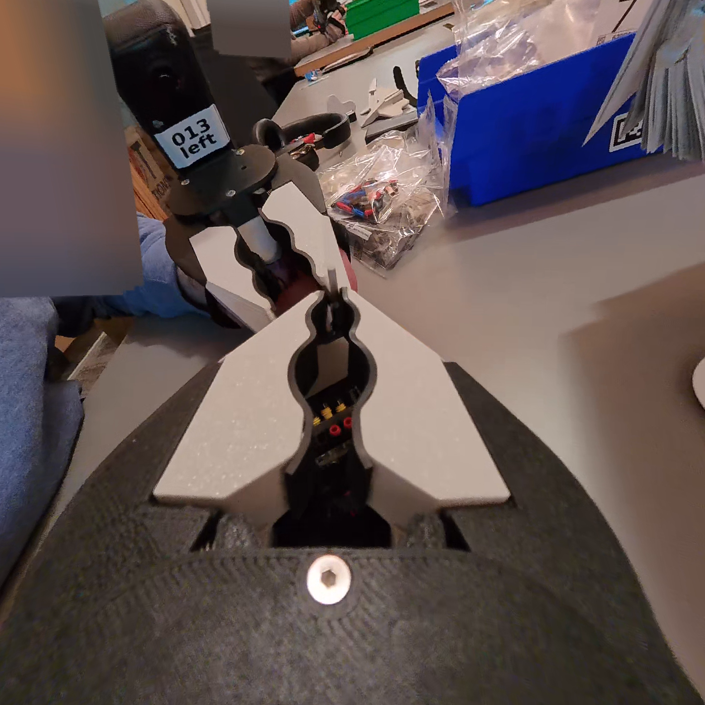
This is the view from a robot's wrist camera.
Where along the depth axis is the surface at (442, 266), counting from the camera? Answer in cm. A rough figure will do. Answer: 31 centimetres, roughly.
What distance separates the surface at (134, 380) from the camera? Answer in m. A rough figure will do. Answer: About 0.34 metres.
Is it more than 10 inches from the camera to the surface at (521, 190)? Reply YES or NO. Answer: YES
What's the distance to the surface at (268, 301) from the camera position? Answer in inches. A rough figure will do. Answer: It's roughly 6 inches from the lens.
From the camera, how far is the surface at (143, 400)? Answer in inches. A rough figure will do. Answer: Close to 12 inches.
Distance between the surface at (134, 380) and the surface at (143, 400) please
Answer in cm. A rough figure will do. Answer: About 4 centimetres.
